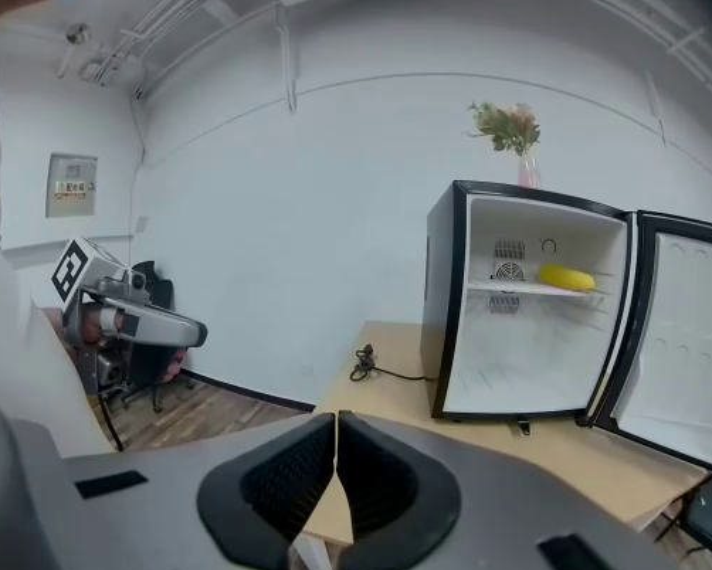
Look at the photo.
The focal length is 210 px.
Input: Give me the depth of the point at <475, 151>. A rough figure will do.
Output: 95 cm
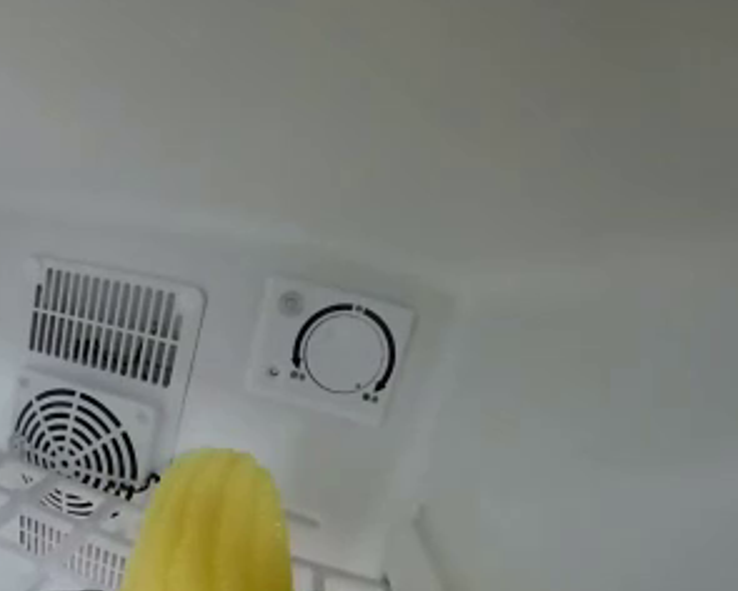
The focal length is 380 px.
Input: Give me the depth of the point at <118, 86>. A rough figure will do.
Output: 17 cm
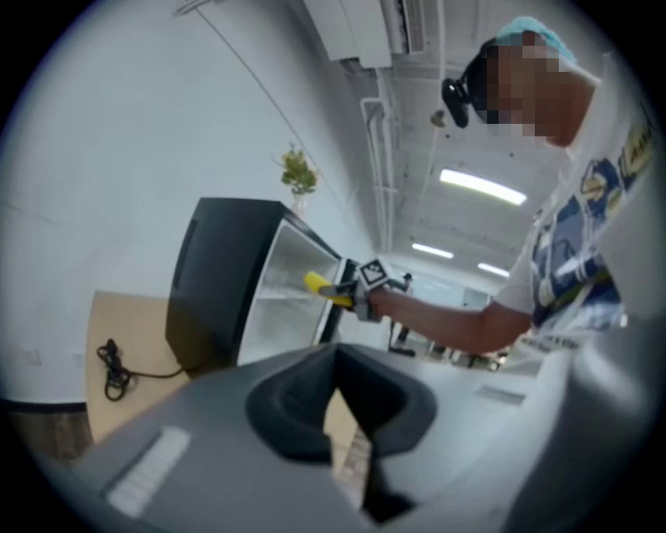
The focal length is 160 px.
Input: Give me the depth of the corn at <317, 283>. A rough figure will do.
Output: 45 cm
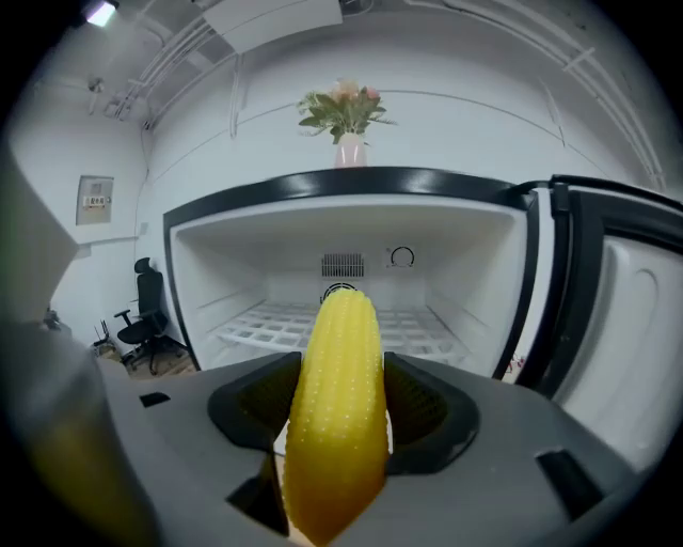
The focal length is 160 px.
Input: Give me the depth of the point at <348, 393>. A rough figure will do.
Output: 7 cm
